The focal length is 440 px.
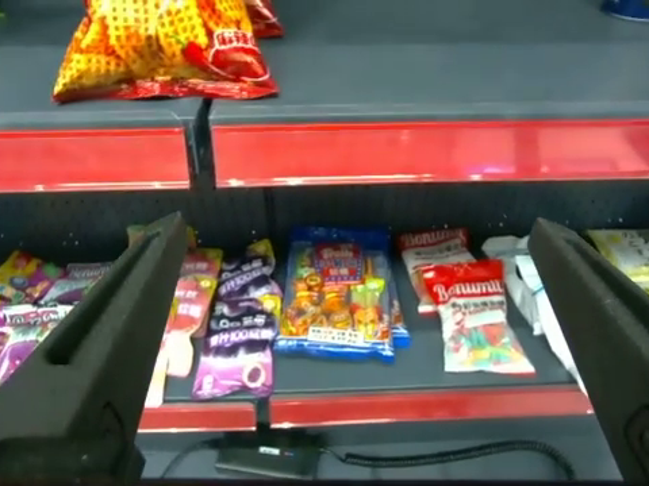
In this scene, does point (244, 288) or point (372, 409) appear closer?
point (372, 409)

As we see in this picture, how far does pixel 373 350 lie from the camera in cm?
56.7

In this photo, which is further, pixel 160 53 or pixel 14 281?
pixel 14 281

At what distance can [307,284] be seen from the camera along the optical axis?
633 mm

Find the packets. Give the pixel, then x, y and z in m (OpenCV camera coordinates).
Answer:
[334,299], at (0.012, 0.078, 0.618)

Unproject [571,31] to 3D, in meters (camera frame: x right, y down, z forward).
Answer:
(0.220, -0.189, 0.398)

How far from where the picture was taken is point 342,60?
13.86 inches

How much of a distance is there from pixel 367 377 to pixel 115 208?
457 mm

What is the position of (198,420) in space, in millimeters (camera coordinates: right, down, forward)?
(-165, 230, 571)

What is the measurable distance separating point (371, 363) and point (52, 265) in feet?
1.732

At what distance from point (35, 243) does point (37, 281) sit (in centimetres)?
8.1

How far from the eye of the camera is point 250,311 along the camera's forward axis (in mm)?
637

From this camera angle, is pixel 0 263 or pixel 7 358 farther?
pixel 0 263

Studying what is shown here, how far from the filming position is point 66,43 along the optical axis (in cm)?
37.9

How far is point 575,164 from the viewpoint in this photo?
0.960 feet

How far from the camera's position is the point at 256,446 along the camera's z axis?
845mm

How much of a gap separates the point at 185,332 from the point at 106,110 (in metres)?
0.389

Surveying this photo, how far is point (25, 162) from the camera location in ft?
0.949
